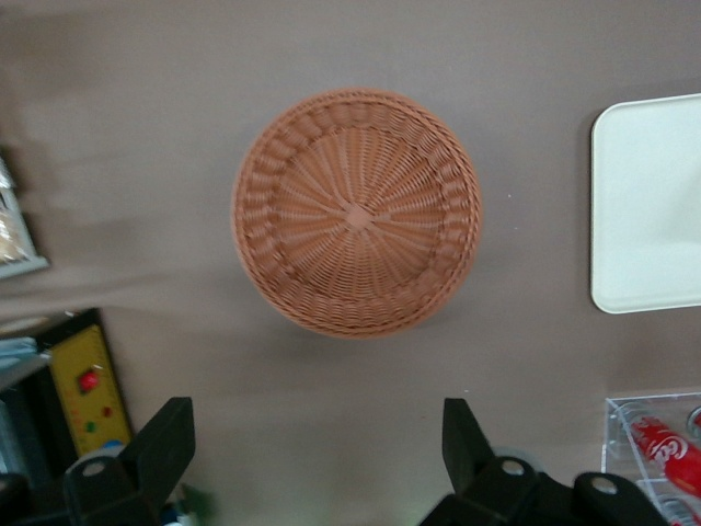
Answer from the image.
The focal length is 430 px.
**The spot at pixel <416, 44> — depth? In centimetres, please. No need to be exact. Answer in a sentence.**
Looking through the camera, the spot at pixel <416, 44> is about 51 cm away.

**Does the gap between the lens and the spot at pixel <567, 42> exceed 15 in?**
Yes

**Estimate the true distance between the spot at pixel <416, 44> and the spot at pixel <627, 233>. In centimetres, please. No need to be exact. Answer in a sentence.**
The 3D distance between the spot at pixel <416, 44> and the spot at pixel <627, 233> comes to 36 cm.

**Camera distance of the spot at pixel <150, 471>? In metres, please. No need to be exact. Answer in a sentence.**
The distance from the camera to the spot at pixel <150, 471> is 0.12 m.

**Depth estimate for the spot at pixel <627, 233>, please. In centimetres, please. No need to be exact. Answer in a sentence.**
The distance from the camera to the spot at pixel <627, 233> is 54 cm.

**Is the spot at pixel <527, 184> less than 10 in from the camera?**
No

